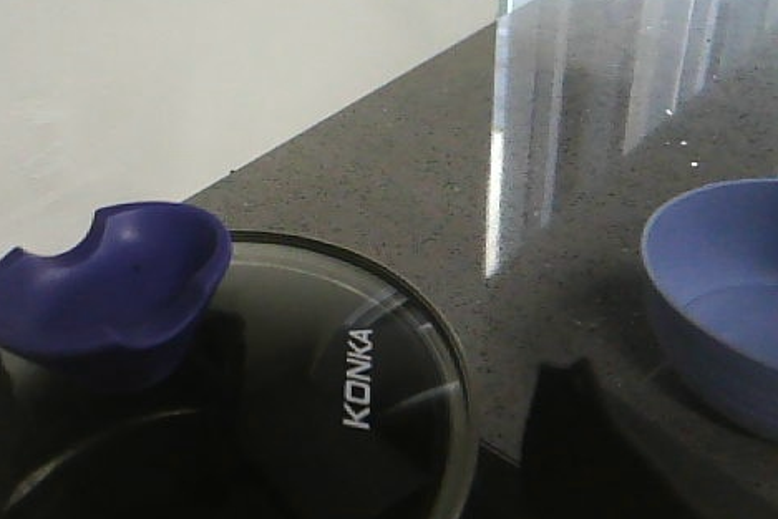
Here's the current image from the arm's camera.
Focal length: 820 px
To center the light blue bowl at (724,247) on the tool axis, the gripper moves 9 in right and 4 in down.
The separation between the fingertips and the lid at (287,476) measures 3 in.
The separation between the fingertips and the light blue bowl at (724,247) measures 15 in.
